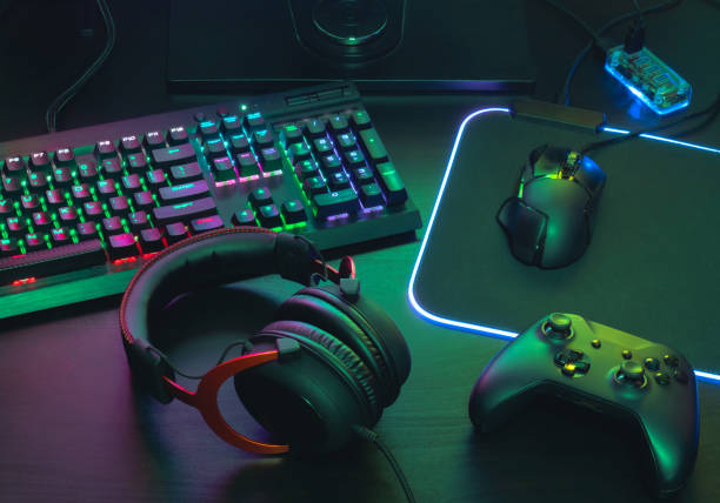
Operator: To pick up the gaming mouse at (552,207), how wide is it across, in centimeters?
Robot: A grasp on the gaming mouse at (552,207) requires a jaw opening of about 6.4 centimeters.
Operator: Is the width of the headphone ear cup at (308,389) above 6 centimeters? (Y/N)
Robot: Y
Operator: Of the headphone ear cup at (308,389) and the gaming mouse at (552,207), which one is farther from the camera?
Robot: Looking at the gaming mouse at (552,207) and the headphone ear cup at (308,389), the one further back is the gaming mouse.
